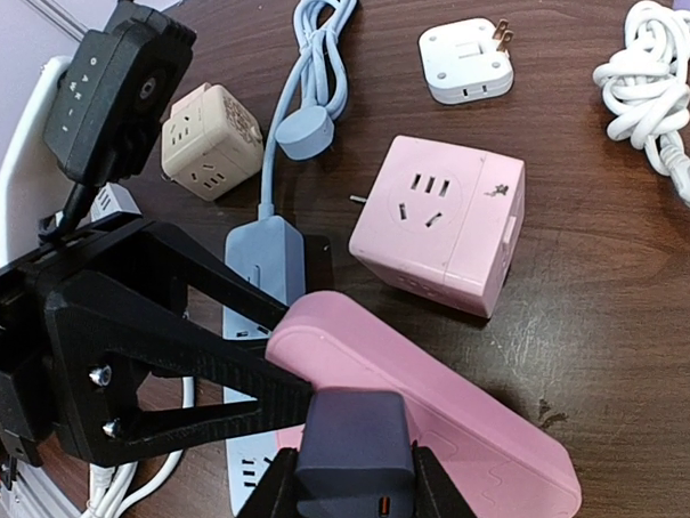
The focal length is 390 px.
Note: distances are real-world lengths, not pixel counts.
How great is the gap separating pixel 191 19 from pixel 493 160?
0.518 metres

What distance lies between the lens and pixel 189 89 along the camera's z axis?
37.2 centimetres

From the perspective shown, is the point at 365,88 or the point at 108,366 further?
the point at 365,88

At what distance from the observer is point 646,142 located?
0.514ft

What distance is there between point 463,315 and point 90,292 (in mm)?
164

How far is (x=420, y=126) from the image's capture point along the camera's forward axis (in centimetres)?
23.5

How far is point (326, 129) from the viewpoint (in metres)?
0.226

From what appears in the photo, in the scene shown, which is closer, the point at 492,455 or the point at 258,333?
the point at 492,455

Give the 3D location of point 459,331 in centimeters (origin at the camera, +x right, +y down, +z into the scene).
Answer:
(5.7, 3.6, 18.7)

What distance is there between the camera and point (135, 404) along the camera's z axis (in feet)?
0.358

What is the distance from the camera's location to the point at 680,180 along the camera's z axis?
13.5 cm

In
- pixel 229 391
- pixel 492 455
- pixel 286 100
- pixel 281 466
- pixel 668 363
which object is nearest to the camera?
pixel 281 466

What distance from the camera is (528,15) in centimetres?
23.0

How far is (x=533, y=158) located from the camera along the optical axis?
0.198 m

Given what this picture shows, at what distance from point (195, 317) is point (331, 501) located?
0.214 metres

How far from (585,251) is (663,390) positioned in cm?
8.2

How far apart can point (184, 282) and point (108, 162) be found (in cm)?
6.1

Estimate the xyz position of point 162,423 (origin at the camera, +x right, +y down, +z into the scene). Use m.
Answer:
(-0.059, 0.053, 0.107)

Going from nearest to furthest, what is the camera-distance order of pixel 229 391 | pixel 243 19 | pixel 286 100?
pixel 229 391 < pixel 286 100 < pixel 243 19

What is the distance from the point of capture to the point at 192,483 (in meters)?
0.219

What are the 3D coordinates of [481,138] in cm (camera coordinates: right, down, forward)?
(8.2, -7.2, 21.5)

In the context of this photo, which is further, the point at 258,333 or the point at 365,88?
the point at 365,88

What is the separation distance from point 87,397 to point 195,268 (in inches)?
2.47
